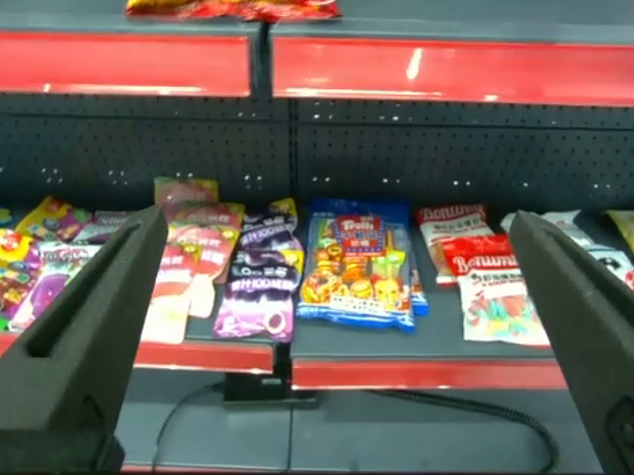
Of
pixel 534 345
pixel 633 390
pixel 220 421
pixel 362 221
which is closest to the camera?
pixel 633 390

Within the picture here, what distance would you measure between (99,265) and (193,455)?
0.853 metres

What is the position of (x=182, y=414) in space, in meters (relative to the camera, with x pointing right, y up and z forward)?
(-0.267, -0.352, 0.876)

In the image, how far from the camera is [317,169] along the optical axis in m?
0.715

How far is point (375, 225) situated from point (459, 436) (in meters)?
0.479

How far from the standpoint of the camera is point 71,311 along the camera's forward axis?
0.300ft

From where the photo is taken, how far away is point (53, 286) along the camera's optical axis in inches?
23.66

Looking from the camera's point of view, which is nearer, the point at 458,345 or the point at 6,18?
the point at 6,18

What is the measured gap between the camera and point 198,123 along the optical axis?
0.660 meters

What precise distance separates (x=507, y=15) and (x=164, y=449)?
0.866 m

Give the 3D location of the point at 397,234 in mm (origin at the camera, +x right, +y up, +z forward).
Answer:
(120, 3, 676)

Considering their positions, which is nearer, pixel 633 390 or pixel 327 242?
pixel 633 390

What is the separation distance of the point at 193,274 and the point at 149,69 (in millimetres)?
367

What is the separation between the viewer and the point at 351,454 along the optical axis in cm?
83.4

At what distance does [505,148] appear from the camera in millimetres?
689

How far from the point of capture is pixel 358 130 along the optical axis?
668 millimetres

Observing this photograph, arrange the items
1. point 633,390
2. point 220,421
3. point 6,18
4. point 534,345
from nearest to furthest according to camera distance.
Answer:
point 633,390 → point 6,18 → point 534,345 → point 220,421

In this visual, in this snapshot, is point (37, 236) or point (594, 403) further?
point (37, 236)

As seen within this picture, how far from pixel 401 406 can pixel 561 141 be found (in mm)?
567

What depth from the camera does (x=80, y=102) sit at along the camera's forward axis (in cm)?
63.8

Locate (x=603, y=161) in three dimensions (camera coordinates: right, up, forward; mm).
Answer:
(446, 118, 708)

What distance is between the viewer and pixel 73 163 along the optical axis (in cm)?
70.8

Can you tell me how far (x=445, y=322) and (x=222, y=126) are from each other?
423 millimetres
